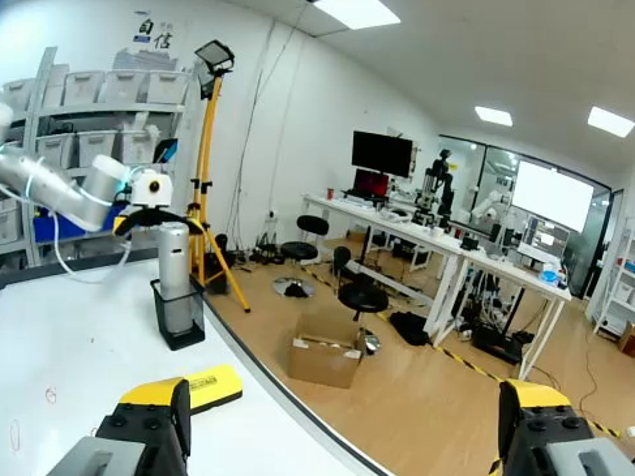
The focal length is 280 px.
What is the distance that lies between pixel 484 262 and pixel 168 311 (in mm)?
1654

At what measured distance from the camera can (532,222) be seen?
5.011 ft

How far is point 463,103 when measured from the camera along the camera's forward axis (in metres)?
3.693

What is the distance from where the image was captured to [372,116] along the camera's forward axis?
3.821 meters

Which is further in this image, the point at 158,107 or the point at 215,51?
the point at 158,107

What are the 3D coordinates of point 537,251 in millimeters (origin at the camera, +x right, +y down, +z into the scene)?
(1551, 51, 1492)

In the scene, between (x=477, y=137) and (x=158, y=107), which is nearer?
(x=158, y=107)

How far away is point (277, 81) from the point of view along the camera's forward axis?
2.620m

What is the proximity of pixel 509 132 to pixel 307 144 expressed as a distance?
3.905m

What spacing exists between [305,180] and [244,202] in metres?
0.870

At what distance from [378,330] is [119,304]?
1791 millimetres

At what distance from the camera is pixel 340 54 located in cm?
303.6

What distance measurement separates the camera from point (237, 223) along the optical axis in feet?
9.389

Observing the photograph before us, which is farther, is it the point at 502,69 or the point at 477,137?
the point at 477,137

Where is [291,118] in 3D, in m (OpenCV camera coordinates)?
(-0.315, -1.360, 2.905)

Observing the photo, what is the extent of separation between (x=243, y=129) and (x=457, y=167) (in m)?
4.255

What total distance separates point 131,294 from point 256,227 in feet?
8.426

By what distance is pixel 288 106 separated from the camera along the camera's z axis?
2838 mm

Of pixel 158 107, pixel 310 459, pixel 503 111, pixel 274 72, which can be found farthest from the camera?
pixel 503 111

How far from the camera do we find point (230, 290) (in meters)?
2.161

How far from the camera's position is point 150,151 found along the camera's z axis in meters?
1.609

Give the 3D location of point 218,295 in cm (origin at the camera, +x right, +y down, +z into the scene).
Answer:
(-79.2, 43.6, 204.9)

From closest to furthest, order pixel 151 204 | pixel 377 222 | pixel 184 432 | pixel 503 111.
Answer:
pixel 184 432
pixel 151 204
pixel 377 222
pixel 503 111
